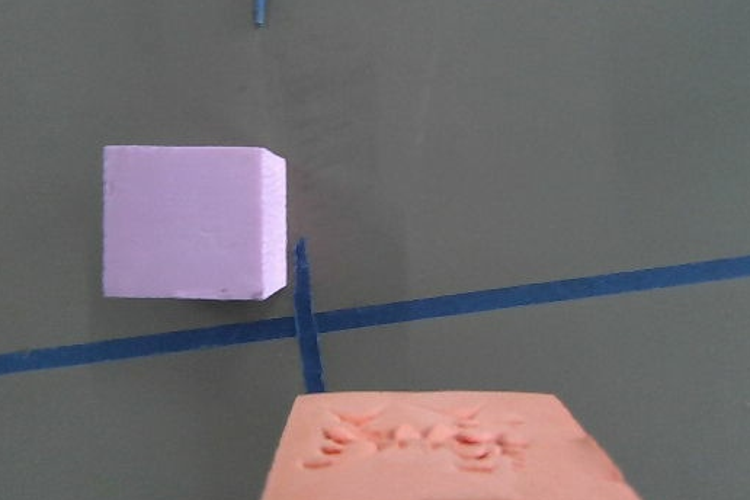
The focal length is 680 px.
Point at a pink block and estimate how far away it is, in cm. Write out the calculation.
Position in the image: (194, 215)
Opposite edges: (194, 147), (194, 297)
Size in the image = 297 − 147 = 150 px
Actual size ≈ 5.7 cm
Depth = focal length × actual size / size in the image = 680 × 5.7 / 150 = 25.8 cm
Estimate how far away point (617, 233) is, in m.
0.320
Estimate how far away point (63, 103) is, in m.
0.319
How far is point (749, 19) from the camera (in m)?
0.324
